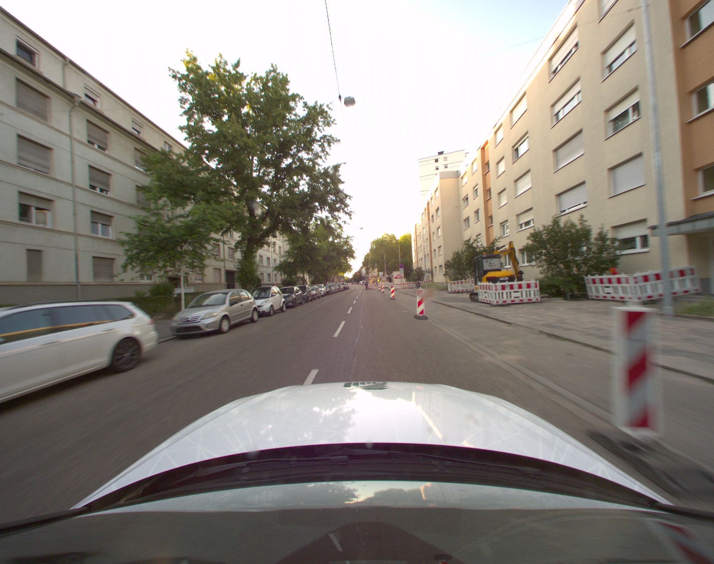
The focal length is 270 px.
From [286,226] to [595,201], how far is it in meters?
22.3

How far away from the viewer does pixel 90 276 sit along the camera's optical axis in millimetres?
17377

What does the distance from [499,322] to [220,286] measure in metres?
32.6

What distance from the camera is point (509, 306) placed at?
39.5 ft

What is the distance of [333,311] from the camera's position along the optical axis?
14.6 m

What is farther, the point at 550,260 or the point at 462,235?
the point at 462,235

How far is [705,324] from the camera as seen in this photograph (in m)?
6.20

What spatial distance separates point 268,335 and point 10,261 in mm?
16117

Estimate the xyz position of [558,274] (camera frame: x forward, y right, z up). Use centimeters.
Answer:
(1279, 940, 26)

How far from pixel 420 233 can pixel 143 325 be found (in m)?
57.2

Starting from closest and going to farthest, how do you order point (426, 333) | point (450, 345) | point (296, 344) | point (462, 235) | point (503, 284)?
point (450, 345) < point (296, 344) < point (426, 333) < point (503, 284) < point (462, 235)

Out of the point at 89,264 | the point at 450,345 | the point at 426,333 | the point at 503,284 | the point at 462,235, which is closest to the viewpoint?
the point at 450,345

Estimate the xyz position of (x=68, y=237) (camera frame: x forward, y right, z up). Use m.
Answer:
(16.23, -17.83, 2.57)

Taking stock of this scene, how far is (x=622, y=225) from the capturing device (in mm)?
12371

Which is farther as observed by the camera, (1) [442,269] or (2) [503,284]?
(1) [442,269]

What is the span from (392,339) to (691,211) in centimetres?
1211

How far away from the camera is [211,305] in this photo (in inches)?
368

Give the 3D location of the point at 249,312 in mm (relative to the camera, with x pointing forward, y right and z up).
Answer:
(11014, -4655, -1293)

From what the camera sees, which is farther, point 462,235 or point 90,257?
point 462,235

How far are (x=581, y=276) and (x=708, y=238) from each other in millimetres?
3812

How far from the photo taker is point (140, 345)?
5.56m

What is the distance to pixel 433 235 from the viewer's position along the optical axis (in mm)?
43887

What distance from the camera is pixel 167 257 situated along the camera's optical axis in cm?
1376
